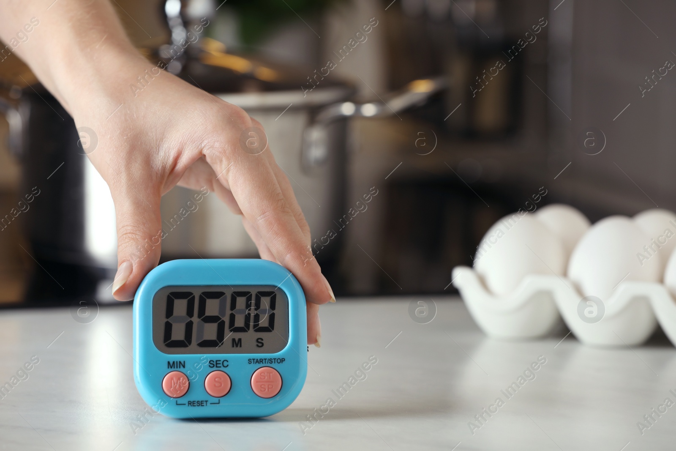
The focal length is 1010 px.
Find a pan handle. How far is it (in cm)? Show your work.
Location: (363, 110)
Endpoints: (303, 144), (445, 77)
Span in the image = sqrt((445 - 303)^2 + (144 - 77)^2) = 157 px
Actual span: about 10.2 cm
Depth = focal length * actual span / span in the image = 1010 * 10.2 / 157 = 65.6 cm
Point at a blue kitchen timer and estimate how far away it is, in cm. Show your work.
Location: (219, 339)
Endpoints: (134, 341), (306, 334)
Span in the image = sqrt((306 - 134)^2 + (341 - 334)^2) = 172 px
Actual span: about 6.6 cm
Depth = focal length * actual span / span in the image = 1010 * 6.6 / 172 = 38.8 cm
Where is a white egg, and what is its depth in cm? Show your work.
Location: (518, 252)
Endpoints: (475, 268), (558, 238)
Span in the image = sqrt((558 - 475)^2 + (268 - 238)^2) = 88 px
Actual span: about 4.7 cm
Depth = focal length * actual span / span in the image = 1010 * 4.7 / 88 = 53.9 cm
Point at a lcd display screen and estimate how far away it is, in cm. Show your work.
Location: (220, 319)
Endpoints: (153, 321), (288, 319)
Span in the image = sqrt((288 - 153)^2 + (321 - 319)^2) = 135 px
Actual span: about 5.2 cm
Depth = focal length * actual span / span in the image = 1010 * 5.2 / 135 = 38.9 cm
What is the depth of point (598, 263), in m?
0.504
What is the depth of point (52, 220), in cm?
62.9
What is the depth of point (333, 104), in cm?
66.1
